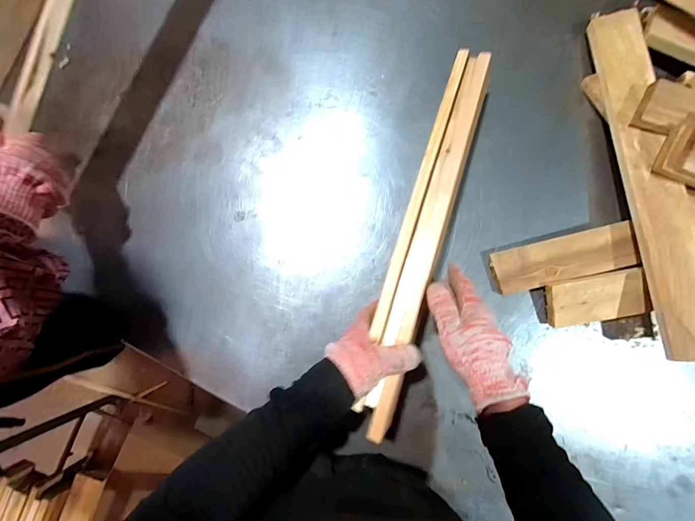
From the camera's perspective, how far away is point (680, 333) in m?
0.41

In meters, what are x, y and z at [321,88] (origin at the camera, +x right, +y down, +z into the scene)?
(-0.039, -0.264, 0.522)

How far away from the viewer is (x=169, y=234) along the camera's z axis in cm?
50.9

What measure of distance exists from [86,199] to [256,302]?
1.026 feet

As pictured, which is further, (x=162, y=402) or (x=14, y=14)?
(x=162, y=402)

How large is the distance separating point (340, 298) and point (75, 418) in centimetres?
115.4

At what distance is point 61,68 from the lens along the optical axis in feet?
1.75

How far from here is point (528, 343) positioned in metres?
0.48

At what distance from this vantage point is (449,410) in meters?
0.48

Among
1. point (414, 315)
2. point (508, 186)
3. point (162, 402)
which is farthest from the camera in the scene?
point (162, 402)

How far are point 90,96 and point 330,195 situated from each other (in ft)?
1.38

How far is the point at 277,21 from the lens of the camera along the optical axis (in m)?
0.53

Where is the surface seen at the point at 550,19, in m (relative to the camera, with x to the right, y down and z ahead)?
(0.302, -0.357, 0.505)

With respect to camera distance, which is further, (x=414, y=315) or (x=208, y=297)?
(x=208, y=297)

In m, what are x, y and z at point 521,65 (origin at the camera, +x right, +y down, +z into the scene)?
(0.259, -0.290, 0.507)

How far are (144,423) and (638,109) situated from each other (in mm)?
1349

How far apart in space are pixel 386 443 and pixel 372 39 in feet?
1.97

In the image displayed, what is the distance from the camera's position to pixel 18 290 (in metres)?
0.31

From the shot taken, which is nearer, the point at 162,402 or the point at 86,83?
the point at 86,83

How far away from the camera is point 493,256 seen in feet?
1.57

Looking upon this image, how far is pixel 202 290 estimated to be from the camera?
1.669 ft

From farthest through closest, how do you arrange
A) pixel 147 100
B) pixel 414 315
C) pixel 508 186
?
1. pixel 147 100
2. pixel 508 186
3. pixel 414 315

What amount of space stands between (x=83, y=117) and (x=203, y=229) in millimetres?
278
